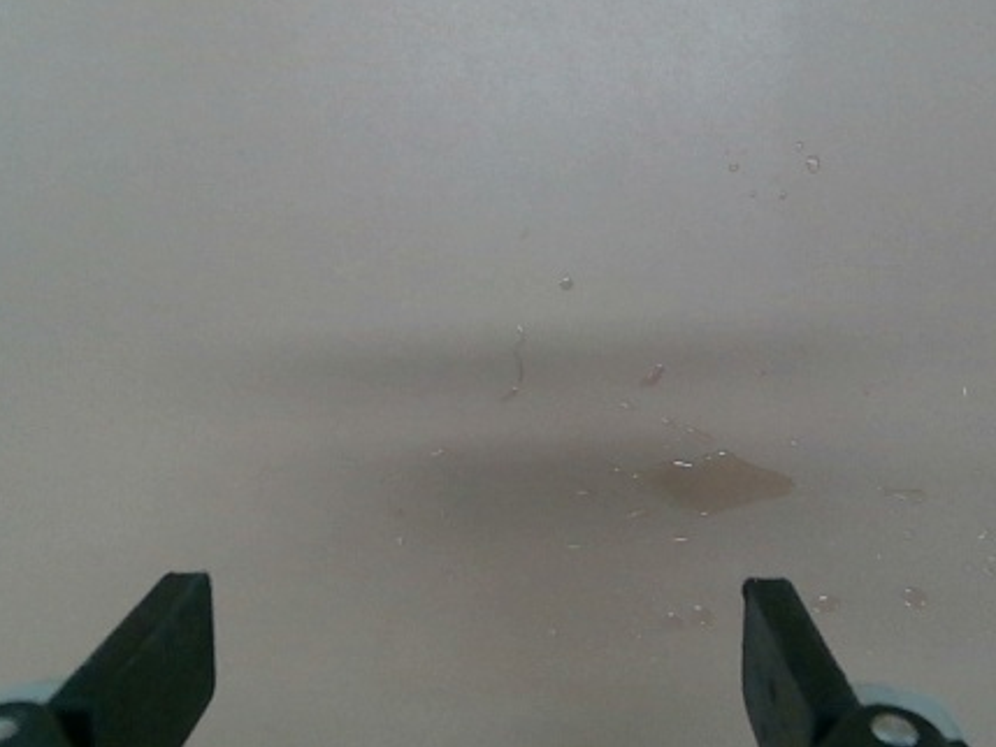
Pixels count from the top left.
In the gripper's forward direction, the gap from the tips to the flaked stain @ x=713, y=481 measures 368 mm.
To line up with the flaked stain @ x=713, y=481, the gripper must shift right.
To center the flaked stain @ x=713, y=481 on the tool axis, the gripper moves 115 mm to the right and 104 mm down.
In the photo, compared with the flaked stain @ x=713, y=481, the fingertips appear lower.
